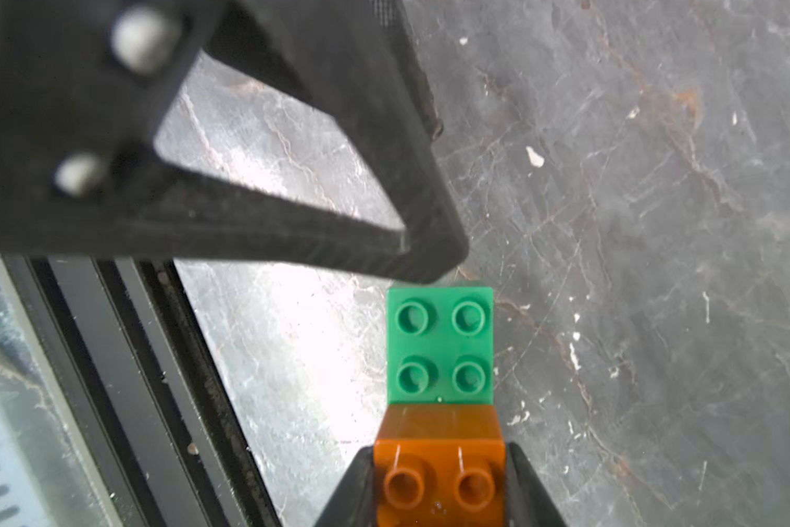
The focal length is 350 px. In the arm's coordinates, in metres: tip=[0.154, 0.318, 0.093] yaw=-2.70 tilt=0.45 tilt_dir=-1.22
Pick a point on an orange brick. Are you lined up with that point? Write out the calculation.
Orange brick: at (442, 492)
Going straight down, the gripper lands at: (439, 463)
Gap right in the image ≈ 0.000 m
Gap up in the image ≈ 0.001 m
Image right, in the arm's axes = (cos(yaw), sin(yaw)) = (cos(-2.70), sin(-2.70)) = (-0.904, -0.427)
Image up, in the arm's axes = (-sin(yaw), cos(yaw)) = (0.427, -0.904)
Move = gap right × image right + gap up × image up = 0.000 × (-0.904, -0.427) + 0.001 × (0.427, -0.904) = (0.000, -0.001) m
New position = tip + move = (0.154, 0.318) + (0.000, -0.001) = (0.154, 0.317) m
Length of the move = √(0.000² + (-0.001)²) = 0.001 m
Lined up (within 0.02 m)? 0.001 < 0.02, so yes
